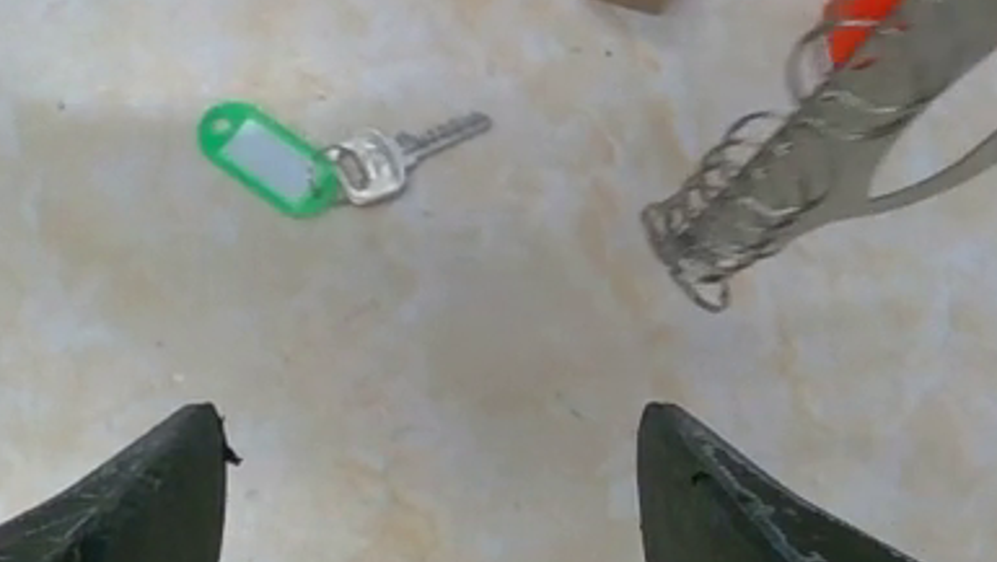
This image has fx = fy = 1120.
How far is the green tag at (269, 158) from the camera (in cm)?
35.9
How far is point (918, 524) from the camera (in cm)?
34.3
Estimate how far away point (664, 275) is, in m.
0.356
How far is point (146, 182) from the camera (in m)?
0.345
